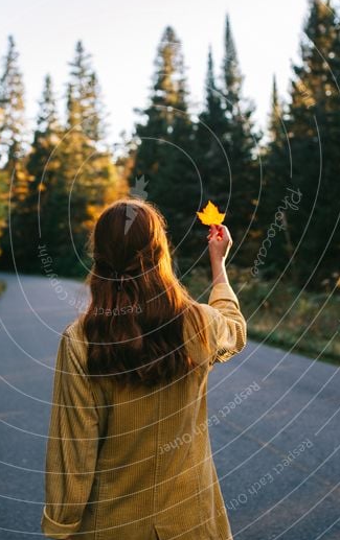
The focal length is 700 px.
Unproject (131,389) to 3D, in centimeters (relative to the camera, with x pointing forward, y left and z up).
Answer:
(240, 13, -40)

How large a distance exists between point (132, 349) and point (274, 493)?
4.30 m

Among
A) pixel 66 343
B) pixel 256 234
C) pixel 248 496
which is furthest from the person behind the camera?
pixel 256 234

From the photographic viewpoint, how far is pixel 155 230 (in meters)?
2.43

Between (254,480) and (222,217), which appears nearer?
(222,217)

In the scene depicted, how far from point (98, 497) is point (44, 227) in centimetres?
3483

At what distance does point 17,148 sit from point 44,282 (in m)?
39.3

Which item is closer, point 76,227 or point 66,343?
point 66,343

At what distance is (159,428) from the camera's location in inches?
96.4

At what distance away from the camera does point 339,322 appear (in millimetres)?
16453

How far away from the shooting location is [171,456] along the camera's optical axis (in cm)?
249

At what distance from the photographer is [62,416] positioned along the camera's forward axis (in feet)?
7.73

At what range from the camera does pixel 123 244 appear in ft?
7.86

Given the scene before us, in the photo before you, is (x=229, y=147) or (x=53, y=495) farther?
(x=229, y=147)

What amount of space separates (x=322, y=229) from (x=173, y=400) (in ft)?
89.2

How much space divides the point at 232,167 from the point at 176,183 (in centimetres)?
236

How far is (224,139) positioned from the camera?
76.0 ft

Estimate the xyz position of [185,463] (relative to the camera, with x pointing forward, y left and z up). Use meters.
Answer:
(2.53, -0.05, -0.68)

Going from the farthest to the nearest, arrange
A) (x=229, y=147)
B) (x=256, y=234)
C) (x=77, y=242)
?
(x=77, y=242) → (x=256, y=234) → (x=229, y=147)

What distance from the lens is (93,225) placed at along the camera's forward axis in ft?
8.36

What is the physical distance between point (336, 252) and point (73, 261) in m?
24.2

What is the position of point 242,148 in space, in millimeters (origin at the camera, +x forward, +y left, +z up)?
(25448, -2618, 4411)

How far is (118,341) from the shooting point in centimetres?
235
